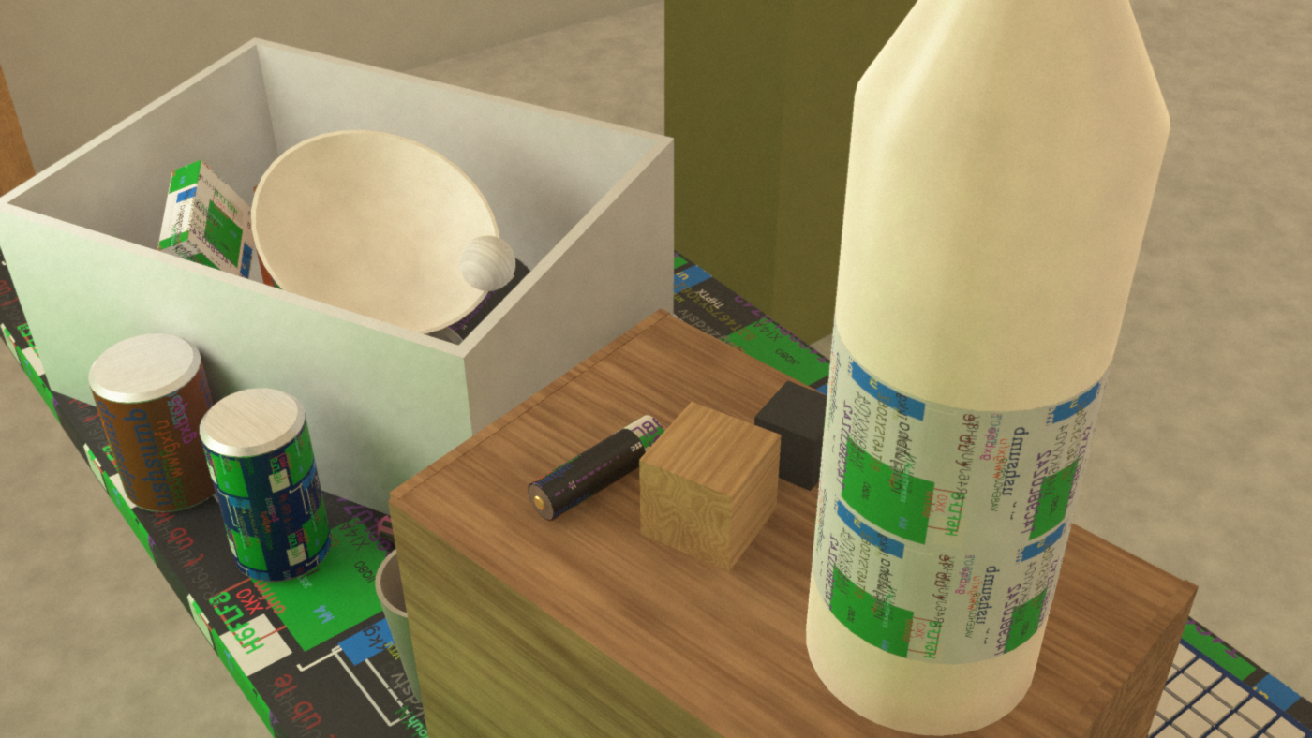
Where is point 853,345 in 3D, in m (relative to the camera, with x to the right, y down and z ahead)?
(0.061, -0.007, 0.439)

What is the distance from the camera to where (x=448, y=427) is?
92.4 centimetres

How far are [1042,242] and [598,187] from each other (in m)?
0.776

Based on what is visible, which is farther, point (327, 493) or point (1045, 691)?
point (327, 493)

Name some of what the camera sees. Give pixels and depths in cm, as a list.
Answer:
- can (266, 483): 90.2 cm
- battery (593, 468): 60.6 cm

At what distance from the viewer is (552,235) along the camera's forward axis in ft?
3.900

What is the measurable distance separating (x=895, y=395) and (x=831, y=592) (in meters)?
0.104

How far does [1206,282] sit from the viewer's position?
280.0cm

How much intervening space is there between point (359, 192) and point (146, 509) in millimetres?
278

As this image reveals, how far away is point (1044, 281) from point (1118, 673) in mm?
214

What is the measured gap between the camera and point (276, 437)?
0.892m

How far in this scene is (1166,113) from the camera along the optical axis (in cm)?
39.5

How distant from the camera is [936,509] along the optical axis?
44.9 centimetres

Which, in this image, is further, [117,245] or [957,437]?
[117,245]

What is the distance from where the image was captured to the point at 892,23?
233.0 centimetres

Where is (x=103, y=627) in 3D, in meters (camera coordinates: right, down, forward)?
(-0.824, 0.385, 2.125)

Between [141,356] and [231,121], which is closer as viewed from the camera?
[141,356]

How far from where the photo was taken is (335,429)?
3.217ft
